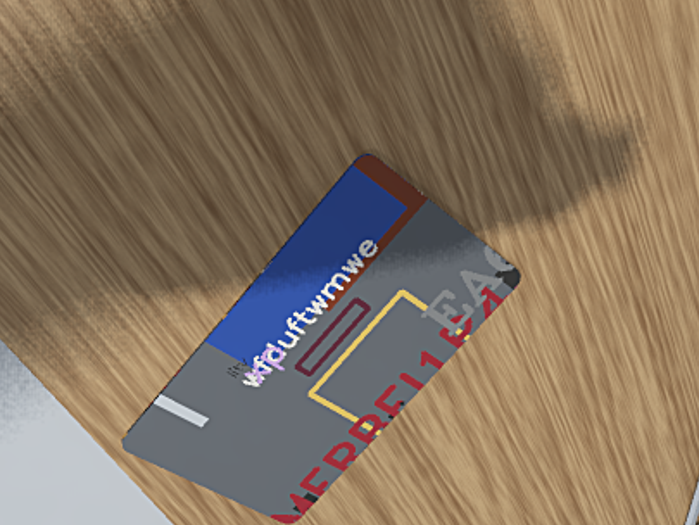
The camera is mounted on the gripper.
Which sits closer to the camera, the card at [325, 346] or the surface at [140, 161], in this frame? The surface at [140, 161].
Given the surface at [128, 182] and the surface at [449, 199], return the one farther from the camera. Looks like the surface at [449, 199].
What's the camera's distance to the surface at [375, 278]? Depth: 7.5 inches.
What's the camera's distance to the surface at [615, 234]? Depth: 8.1 inches.
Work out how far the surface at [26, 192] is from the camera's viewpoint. 6.2 inches.
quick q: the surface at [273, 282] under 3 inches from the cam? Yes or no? No.
